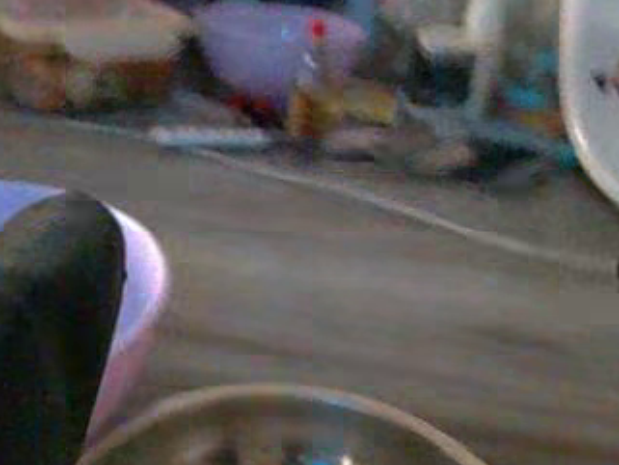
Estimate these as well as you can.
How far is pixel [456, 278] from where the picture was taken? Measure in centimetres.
Around 39.6 cm.
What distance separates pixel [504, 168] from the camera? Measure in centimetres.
Around 52.4 cm.
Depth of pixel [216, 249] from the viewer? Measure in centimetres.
Around 39.8 cm.
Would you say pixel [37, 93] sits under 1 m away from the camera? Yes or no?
Yes.
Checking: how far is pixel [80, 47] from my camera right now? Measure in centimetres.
Around 51.7 cm.
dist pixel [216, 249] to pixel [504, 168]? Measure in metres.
Around 0.224 m.
